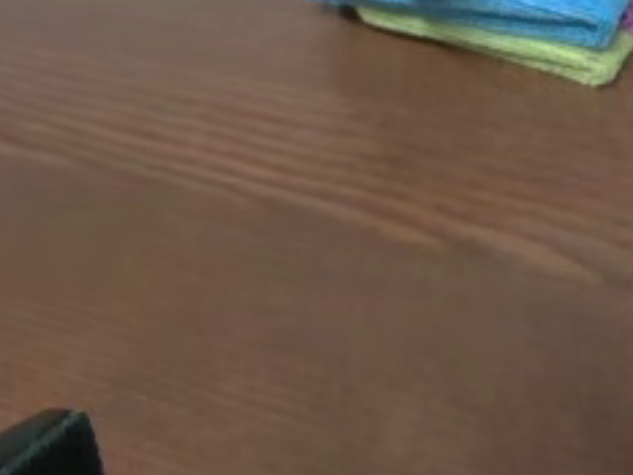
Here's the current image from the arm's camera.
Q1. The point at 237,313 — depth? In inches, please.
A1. ~12.7in.

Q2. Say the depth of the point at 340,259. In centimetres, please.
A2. ~33.7cm.

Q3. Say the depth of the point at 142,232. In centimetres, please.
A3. ~35.9cm.

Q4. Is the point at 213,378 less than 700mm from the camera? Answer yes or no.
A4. Yes.

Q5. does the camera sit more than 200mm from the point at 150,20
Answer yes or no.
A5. Yes.

